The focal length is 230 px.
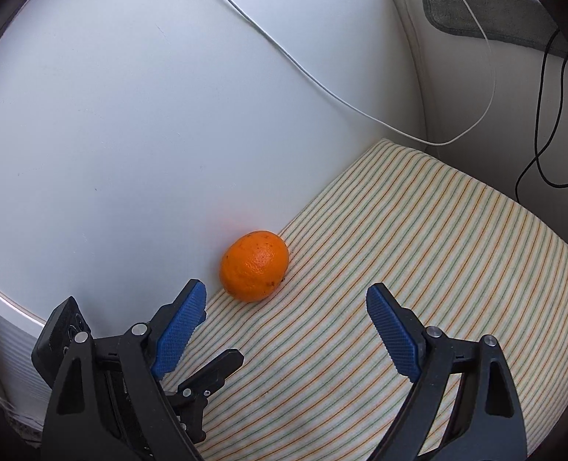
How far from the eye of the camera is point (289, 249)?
0.240 m

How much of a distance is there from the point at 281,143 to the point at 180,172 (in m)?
0.101

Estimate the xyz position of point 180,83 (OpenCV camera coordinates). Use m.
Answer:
(-0.081, -0.114, 0.136)

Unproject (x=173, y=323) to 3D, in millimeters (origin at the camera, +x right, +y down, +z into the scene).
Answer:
(-43, 37, 77)

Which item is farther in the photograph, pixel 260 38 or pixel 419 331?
pixel 260 38

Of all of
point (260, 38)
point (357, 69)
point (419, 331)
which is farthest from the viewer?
point (357, 69)

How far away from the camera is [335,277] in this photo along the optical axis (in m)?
0.197

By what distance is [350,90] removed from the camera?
0.214 meters

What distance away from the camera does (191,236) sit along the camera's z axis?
0.696 feet

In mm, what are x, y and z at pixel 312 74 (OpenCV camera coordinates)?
(28, -154, 184)

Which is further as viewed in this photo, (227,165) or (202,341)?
(202,341)

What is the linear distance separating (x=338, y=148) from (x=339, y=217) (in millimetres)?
86

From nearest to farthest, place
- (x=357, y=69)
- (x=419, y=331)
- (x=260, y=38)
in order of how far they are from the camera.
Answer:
1. (x=419, y=331)
2. (x=260, y=38)
3. (x=357, y=69)

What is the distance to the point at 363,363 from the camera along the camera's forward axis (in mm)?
145

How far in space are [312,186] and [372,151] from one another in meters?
0.088

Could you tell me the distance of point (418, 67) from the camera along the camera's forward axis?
0.227m

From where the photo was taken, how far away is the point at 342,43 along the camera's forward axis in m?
0.175

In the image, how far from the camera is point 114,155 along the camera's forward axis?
13.6cm

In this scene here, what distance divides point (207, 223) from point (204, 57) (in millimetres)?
154

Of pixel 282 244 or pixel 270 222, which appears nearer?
pixel 282 244

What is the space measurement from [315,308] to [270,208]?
0.116 m

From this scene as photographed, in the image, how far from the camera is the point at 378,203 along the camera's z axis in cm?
21.1

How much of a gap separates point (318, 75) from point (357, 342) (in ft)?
0.815
